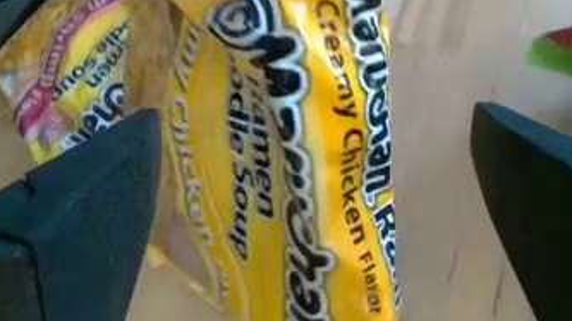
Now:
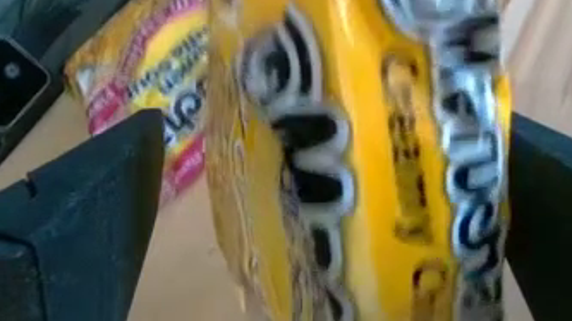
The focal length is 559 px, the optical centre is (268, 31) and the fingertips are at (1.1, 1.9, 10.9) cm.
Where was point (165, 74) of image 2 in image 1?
[92, 69]
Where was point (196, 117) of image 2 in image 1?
[125, 104]
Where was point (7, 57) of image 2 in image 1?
out of view
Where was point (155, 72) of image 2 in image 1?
[81, 69]
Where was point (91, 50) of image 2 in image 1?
[8, 55]
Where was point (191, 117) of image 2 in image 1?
[121, 105]
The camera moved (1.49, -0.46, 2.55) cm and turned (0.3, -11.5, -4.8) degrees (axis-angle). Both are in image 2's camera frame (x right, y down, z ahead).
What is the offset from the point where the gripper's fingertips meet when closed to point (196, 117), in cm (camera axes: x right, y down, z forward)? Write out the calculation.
Match in image 1: (125, 104)
Lens distortion: small
Without the rotation = (125, 104) rotated by (-0.3, 11.5, 4.8) degrees = (235, 97)
Disparity in x = 235 - 196 = 39 px
Pixels from centre = 235 - 268 = -33 px
Depth = (focal length * move right - pixels from centre * move ahead) / disparity = (559 * 1.49 - (-33) * 2.55) / 39 = (832.91 - (-84.15)) / 39 = 917.06 / 39 = 23.5 cm
Right of the camera = (x - centre x) * depth / focal length = (196 - 268) * 23.5 / 559 = -3.0 cm
Down from the camera = (y - centre y) * depth / focal length = (117 - 31) * 23.5 / 559 = 3.6 cm
Offset = (right, down, depth) - fingertips = (-3.0, 3.6, 23.5) - (1.1, 1.9, 10.9) = (-4.1, 1.7, 12.6) cm
If I closed now, would that point be between the fingertips? no
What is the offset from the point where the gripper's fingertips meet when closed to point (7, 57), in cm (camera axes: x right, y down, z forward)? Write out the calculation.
Match in image 1: out of view, so can't triangulate
Depth ~ 31.2 cm
Right of the camera = (x - centre x) * depth / focal length = (7 - 268) * 31.2 / 559 = -14.6 cm
Down from the camera = (y - centre y) * depth / focal length = (57 - 31) * 31.2 / 559 = 1.5 cm
Offset = (right, down, depth) - fingertips = (-14.6, 1.5, 31.2) - (1.1, 1.9, 10.9) = (-15.7, -0.4, 20.3) cm
If I closed now, would that point be between the fingertips? no
